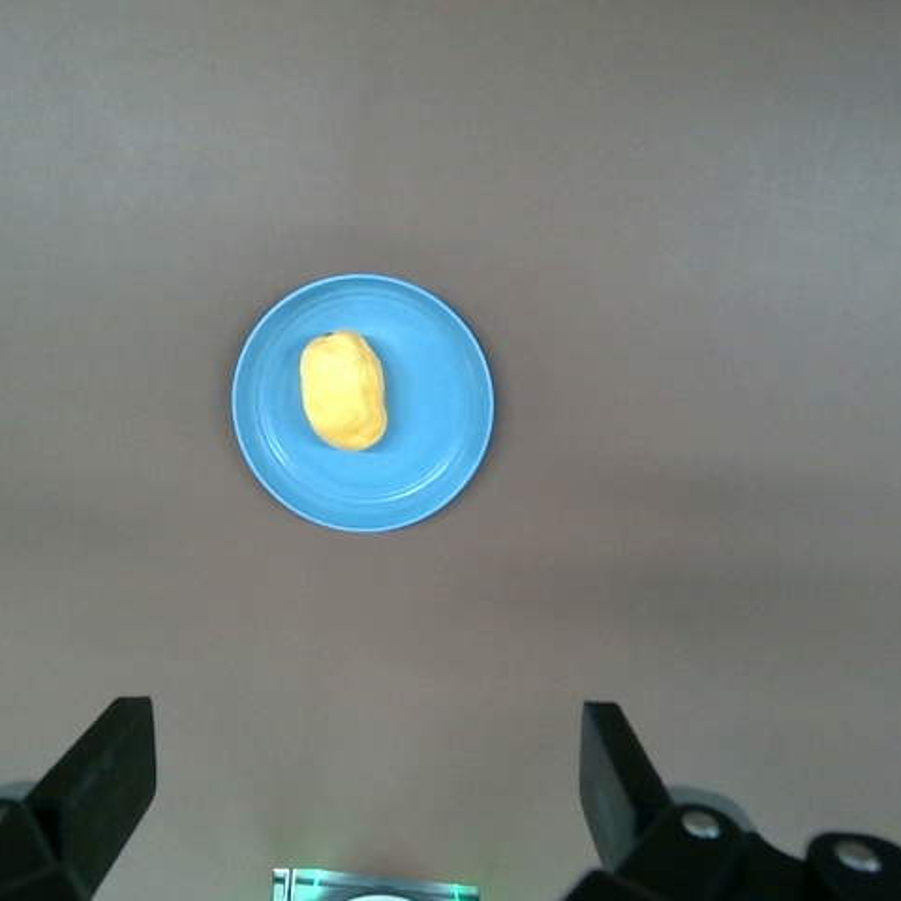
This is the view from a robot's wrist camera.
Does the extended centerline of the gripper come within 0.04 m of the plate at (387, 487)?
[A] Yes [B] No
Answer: A
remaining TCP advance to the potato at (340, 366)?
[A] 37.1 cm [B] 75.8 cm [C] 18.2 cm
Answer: A
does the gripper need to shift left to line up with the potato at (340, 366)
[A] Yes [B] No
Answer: A
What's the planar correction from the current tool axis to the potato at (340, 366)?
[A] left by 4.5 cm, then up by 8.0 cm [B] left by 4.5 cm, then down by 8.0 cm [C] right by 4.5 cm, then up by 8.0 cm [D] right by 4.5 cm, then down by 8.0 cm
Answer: A
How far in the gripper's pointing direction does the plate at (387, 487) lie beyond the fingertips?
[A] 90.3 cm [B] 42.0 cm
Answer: B
